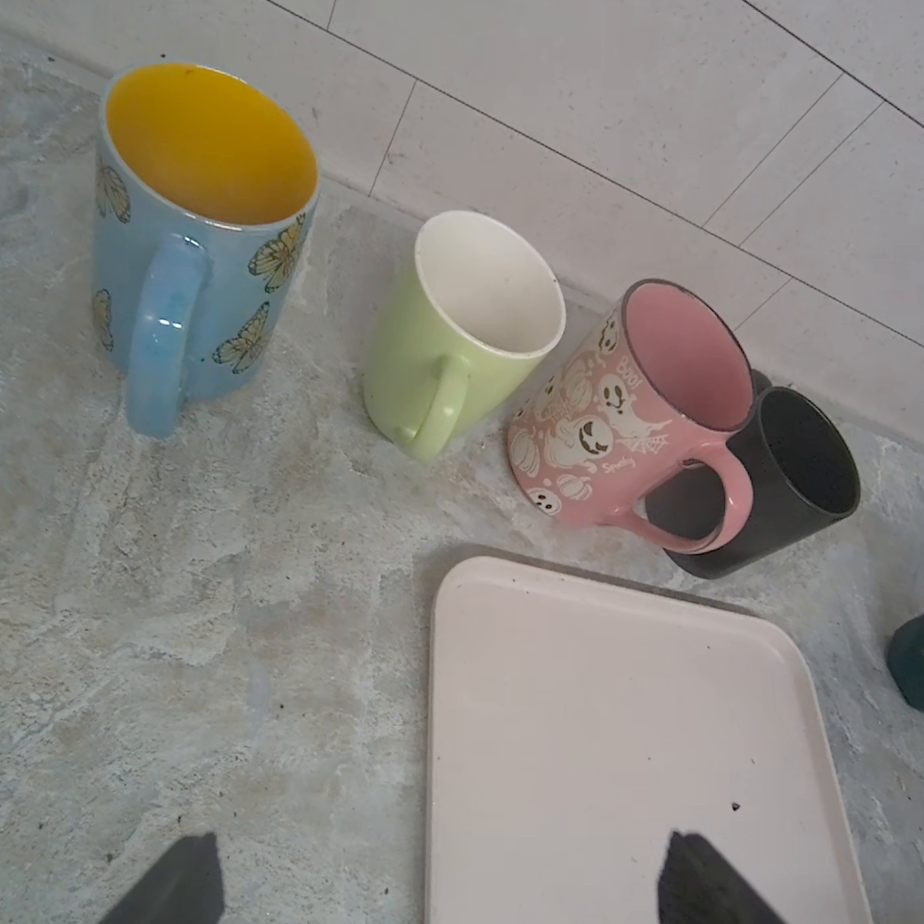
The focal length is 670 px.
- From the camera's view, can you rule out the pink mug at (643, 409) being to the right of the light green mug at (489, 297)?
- no
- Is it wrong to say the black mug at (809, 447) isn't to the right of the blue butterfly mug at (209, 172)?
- yes
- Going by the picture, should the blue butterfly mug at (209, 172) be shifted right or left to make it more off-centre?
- left
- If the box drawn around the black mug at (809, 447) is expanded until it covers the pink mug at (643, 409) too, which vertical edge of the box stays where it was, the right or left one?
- right
